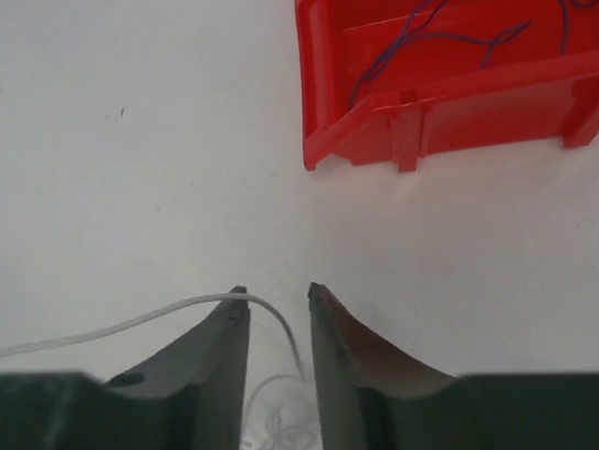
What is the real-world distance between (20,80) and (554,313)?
0.420 metres

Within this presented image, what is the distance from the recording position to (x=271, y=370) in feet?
0.788

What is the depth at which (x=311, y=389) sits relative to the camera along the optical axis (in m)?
0.233

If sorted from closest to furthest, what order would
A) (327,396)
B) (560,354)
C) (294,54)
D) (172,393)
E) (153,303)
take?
1. (172,393)
2. (327,396)
3. (560,354)
4. (153,303)
5. (294,54)

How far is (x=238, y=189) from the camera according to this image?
279mm

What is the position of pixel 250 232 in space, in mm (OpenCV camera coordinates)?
(-31, 5, 268)

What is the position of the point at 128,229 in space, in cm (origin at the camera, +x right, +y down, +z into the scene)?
(-11.6, 0.3, 28.8)

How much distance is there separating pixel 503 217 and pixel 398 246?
0.192 feet

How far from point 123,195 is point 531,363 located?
26.8 cm

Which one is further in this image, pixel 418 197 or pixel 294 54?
pixel 294 54

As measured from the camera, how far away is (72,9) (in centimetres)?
36.5

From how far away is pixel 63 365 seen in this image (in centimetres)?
26.7

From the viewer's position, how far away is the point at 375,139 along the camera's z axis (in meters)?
0.223

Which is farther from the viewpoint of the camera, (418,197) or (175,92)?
(175,92)

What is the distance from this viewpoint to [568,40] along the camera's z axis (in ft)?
0.846

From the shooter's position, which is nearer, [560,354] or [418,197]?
[560,354]

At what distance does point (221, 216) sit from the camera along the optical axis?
0.276 m

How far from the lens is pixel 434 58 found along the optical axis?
27.4 centimetres

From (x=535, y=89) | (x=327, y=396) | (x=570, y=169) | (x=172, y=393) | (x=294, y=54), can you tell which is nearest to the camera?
(x=172, y=393)

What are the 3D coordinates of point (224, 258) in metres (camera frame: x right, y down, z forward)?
(-0.047, 0.021, 0.267)

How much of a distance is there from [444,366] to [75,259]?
0.802 feet

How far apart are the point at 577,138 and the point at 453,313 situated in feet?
0.365

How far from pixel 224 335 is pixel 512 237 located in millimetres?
193
